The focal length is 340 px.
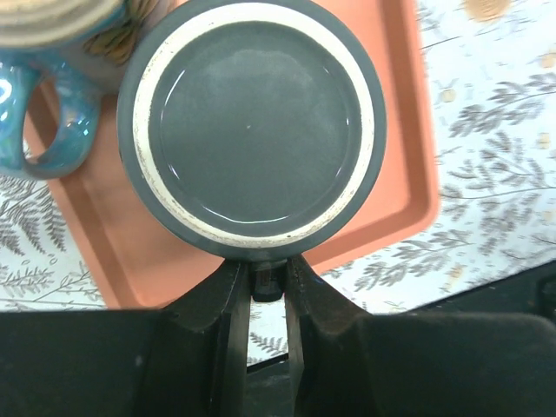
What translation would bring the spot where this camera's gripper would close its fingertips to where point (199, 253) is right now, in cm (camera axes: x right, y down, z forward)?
(-4.7, 1.0, 8.0)

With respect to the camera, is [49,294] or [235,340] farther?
[49,294]

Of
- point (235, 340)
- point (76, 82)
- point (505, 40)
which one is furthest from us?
point (505, 40)

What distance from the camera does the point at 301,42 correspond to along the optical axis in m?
0.10

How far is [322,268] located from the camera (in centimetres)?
22.8

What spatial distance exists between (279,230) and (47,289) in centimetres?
20.6

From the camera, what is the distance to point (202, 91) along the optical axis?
9.5 cm

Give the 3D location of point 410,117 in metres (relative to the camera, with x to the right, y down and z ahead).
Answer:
(0.091, -0.062, 0.222)

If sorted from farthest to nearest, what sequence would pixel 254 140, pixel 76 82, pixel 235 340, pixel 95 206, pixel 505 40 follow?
1. pixel 505 40
2. pixel 95 206
3. pixel 76 82
4. pixel 254 140
5. pixel 235 340

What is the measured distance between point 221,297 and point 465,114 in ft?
0.84

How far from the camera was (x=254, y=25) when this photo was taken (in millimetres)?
92

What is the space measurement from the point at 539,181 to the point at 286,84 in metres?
0.29

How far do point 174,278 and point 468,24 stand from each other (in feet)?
0.91

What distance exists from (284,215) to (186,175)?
0.104 feet

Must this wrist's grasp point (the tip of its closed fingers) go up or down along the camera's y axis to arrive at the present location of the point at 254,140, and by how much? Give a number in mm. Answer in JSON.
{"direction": "up", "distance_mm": 39}

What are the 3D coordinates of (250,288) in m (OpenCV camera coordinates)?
(-0.007, 0.026, 0.115)

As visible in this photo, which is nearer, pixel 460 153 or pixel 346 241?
pixel 346 241

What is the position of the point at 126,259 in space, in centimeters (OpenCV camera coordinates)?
(-9.4, 3.1, 22.0)

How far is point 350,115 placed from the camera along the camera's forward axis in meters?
0.10

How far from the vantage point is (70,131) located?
0.17 metres

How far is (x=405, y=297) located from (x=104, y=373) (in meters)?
0.29

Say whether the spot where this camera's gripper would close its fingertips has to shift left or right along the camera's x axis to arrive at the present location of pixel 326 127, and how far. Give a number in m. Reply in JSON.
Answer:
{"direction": "right", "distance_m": 0.018}

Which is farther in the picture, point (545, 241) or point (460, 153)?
point (545, 241)

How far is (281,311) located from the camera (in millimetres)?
269

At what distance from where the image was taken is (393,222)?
0.787 feet

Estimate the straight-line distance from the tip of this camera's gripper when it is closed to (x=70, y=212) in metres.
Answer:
0.12

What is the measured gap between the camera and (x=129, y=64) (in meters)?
0.09
